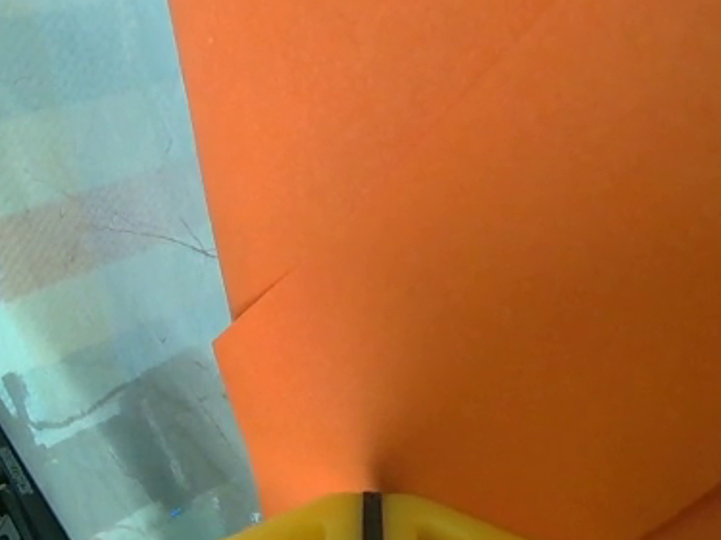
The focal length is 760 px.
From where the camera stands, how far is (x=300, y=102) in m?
0.072

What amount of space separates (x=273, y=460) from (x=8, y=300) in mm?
206

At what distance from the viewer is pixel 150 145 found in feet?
0.388

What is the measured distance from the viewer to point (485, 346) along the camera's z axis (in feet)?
0.220

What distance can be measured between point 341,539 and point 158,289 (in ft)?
0.250

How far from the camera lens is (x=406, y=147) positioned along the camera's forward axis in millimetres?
64

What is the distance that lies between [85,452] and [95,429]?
3.6cm

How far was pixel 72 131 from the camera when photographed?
0.485 ft

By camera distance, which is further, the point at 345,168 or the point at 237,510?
the point at 237,510

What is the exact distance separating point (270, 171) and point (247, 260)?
0.015 metres

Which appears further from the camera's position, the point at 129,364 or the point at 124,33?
the point at 129,364

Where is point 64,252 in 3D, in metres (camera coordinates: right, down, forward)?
(-0.073, -0.004, 0.186)

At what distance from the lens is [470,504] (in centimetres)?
8.0

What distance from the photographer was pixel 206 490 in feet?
0.532

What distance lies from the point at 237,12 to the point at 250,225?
2.5 cm

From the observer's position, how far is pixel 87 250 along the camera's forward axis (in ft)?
0.556

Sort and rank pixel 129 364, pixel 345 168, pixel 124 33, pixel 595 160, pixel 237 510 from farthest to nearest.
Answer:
1. pixel 129 364
2. pixel 237 510
3. pixel 124 33
4. pixel 345 168
5. pixel 595 160

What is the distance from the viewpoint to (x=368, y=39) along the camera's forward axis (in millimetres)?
62

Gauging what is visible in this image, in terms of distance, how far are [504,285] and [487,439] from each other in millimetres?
18

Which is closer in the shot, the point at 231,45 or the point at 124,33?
the point at 231,45

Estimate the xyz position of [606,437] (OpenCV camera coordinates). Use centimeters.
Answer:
(2.0, 1.3, 6.1)

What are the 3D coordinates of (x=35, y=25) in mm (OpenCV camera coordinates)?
(-62, -47, 142)

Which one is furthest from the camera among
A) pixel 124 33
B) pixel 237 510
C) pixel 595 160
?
pixel 237 510
